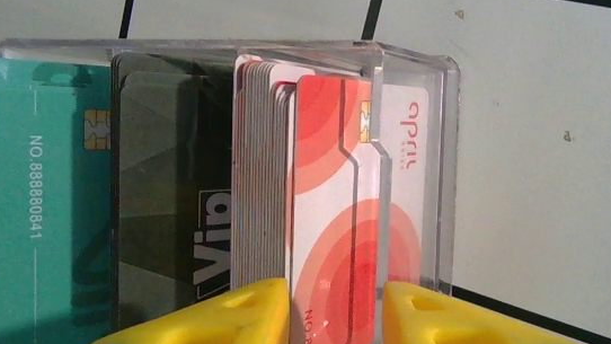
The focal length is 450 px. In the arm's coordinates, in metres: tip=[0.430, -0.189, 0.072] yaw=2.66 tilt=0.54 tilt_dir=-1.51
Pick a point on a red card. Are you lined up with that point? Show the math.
Red card: at (330, 206)
Where the gripper would land: (358, 275)
Error right in the picture: about -0.006 m
Error up in the picture: about 0.017 m
Picture right, in the arm's axes = (cos(yaw), sin(yaw)) = (cos(2.66), sin(2.66)) = (-0.886, 0.463)
Picture up, in the arm's axes = (-sin(yaw), cos(yaw)) = (-0.463, -0.886)
Move = error right * picture right + error up * picture up = -0.006 * (-0.886, 0.463) + 0.017 * (-0.463, -0.886) = (-0.003, -0.018) m
Goal = tip + move = (0.430, -0.189) + (-0.003, -0.018) = (0.427, -0.207) m
Distance to move = sqrt((-0.003)^2 + (-0.018)^2) = 0.018 m
Lined up (within 0.02 m)? 0.018 < 0.02, so yes
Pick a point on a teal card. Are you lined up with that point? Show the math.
Teal card: at (26, 206)
Where the gripper would land: (358, 275)
Error right in the picture: about -0.080 m
Error up in the picture: about 0.018 m
Picture right, in the arm's axes = (cos(yaw), sin(yaw)) = (cos(2.66), sin(2.66)) = (-0.886, 0.463)
Picture up, in the arm's axes = (-sin(yaw), cos(yaw)) = (-0.463, -0.886)
Move = error right * picture right + error up * picture up = -0.080 * (-0.886, 0.463) + 0.018 * (-0.463, -0.886) = (0.063, -0.053) m
Goal = tip + move = (0.430, -0.189) + (0.063, -0.053) = (0.493, -0.242) m
Distance to move = sqrt(0.063^2 + (-0.053)^2) = 0.082 m
Lined up (within 0.02 m)? 0.082 >= 0.02, so no
